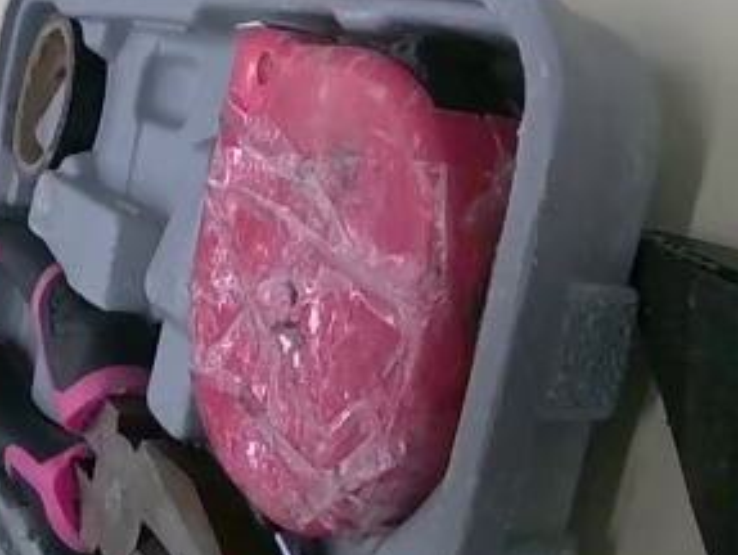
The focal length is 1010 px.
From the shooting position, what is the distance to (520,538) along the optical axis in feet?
0.343

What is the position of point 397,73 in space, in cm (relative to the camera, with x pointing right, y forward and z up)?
(0.3, 10.9, 2.2)

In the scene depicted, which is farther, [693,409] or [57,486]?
[57,486]

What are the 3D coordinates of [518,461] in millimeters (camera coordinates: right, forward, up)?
(14, 100, -17)

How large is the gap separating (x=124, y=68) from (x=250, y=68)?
0.082 metres

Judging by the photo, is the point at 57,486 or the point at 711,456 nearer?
the point at 711,456

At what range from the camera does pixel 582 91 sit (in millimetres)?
94

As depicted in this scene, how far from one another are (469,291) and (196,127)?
0.089 m

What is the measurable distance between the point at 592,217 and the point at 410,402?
25 mm

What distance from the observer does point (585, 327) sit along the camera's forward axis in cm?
10.0

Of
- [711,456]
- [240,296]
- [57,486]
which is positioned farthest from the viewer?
[57,486]

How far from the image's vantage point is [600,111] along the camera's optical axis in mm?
95

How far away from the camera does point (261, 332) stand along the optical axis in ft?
0.413

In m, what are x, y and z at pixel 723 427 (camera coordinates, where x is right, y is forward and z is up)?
(0.028, 0.088, -0.012)

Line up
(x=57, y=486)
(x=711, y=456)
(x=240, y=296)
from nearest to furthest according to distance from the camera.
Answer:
1. (x=711, y=456)
2. (x=240, y=296)
3. (x=57, y=486)

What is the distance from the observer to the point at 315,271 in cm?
11.6

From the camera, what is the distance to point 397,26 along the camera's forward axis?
0.115 m

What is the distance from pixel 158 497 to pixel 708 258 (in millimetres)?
93

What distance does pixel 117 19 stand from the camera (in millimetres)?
192

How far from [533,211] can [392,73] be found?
0.026 meters

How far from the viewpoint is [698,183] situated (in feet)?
0.336
